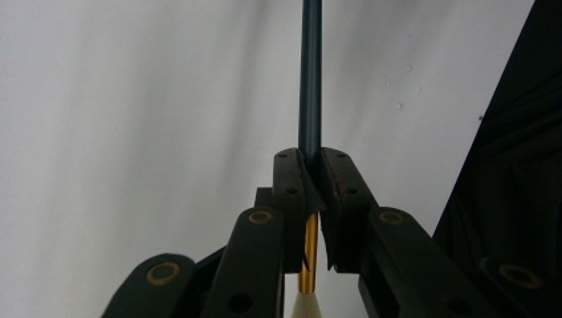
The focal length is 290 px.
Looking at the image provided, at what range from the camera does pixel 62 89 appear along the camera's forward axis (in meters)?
0.169

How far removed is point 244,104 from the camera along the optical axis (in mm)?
175

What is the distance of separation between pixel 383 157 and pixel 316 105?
106 mm

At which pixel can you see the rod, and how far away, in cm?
(309, 80), 9.4 cm

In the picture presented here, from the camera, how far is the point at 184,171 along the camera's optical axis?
183 millimetres

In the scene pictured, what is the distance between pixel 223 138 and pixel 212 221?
0.057m

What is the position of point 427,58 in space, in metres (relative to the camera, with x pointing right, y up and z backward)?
(0.089, 0.060, -0.173)

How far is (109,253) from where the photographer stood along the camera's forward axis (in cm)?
19.3

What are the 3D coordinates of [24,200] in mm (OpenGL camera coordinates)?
(-164, -27, -183)

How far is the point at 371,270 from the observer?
7.2 cm

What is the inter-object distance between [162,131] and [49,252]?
115 mm

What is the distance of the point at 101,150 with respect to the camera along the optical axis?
0.178 m

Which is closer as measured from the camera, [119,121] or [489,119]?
[119,121]

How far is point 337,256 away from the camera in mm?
80

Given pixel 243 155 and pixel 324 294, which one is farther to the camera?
pixel 324 294

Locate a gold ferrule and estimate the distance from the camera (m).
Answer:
(308, 280), 0.093 m

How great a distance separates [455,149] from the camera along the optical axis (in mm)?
185

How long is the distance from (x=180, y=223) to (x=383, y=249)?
156 millimetres

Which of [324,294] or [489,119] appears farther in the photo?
[489,119]
